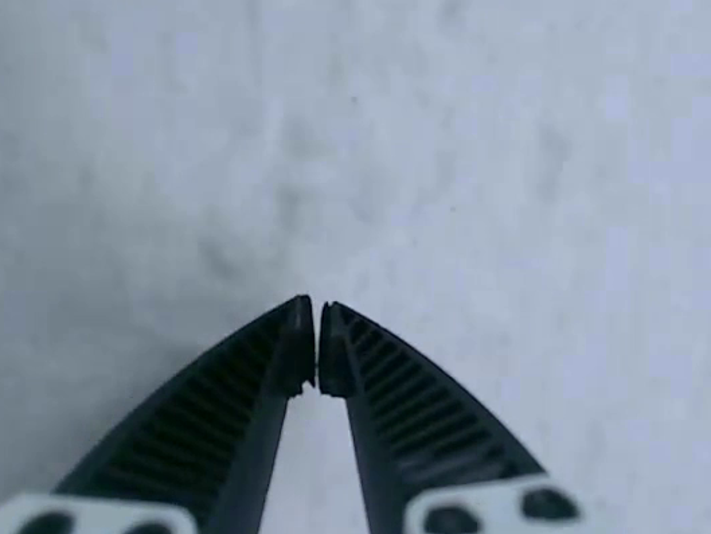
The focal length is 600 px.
how about the spot at pixel (x=667, y=328), is it farther than 100 mm from the camera
A: No B: Yes
-> B
the spot at pixel (x=67, y=507) or the spot at pixel (x=327, y=367) nearer to camera
A: the spot at pixel (x=67, y=507) B: the spot at pixel (x=327, y=367)
-> A
What's the camera's distance to the spot at pixel (x=46, y=43)?
A: 285 mm B: 144 mm
-> B
Looking at this photo, what's the depth of the spot at pixel (x=632, y=26)?
A: 344 mm B: 237 mm C: 500 mm D: 163 mm
-> D
Would you say the spot at pixel (x=635, y=63) lies more than 110 mm from where the camera is?
A: Yes B: No
-> A
need distance the spot at pixel (x=632, y=26) to the spot at pixel (x=46, y=43)
A: 274 mm B: 499 mm C: 151 mm
-> C
